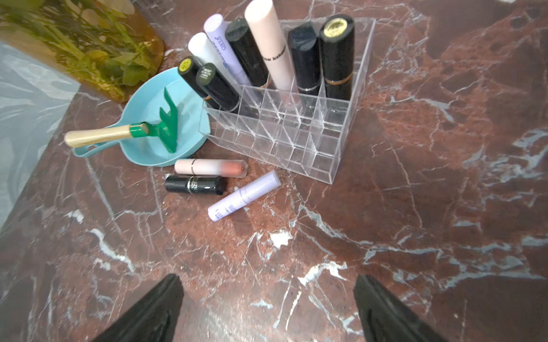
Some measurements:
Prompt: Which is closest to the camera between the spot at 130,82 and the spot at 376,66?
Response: Closer: the spot at 376,66

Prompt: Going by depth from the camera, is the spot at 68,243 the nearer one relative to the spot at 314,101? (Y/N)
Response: N

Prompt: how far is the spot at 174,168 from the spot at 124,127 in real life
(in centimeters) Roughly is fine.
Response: Roughly 10 centimeters in a straight line.

